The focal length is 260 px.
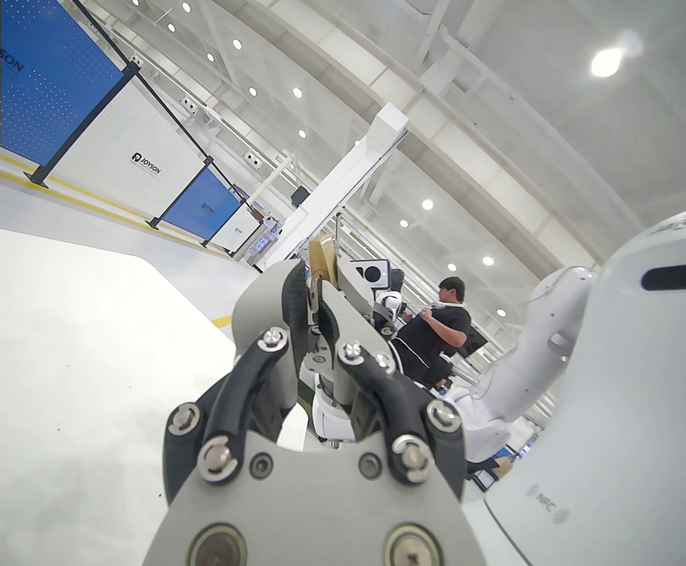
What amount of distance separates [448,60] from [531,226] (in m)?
2.24

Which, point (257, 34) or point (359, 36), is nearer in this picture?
point (359, 36)

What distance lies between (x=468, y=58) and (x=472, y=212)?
213.0cm

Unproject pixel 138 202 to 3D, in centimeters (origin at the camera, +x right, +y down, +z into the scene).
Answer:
(-207.2, -93.4, 276.5)

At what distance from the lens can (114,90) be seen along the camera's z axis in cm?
175.2

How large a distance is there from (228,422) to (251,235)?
5.90 meters

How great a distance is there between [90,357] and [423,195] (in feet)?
16.12

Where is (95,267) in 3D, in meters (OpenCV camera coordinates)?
(-0.431, -0.036, 0.460)

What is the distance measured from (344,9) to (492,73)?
6.774 feet

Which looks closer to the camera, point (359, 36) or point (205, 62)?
point (359, 36)

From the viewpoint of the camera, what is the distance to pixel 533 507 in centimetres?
18.8

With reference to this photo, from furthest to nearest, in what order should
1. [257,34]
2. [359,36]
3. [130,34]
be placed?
[130,34], [257,34], [359,36]

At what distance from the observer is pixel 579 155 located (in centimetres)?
243.0

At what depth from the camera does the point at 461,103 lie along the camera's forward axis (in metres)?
2.95

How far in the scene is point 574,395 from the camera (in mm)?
240

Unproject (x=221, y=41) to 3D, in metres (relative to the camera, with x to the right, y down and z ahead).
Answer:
(-1.908, -4.527, 4.435)

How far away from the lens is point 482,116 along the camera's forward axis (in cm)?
288.2

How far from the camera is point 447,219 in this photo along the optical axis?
178.99 inches

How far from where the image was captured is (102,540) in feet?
0.56

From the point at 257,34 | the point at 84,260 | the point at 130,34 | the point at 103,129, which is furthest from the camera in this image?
the point at 130,34

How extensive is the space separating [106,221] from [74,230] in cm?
59.4

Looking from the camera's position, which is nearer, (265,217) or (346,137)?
(346,137)

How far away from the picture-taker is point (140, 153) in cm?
234.9
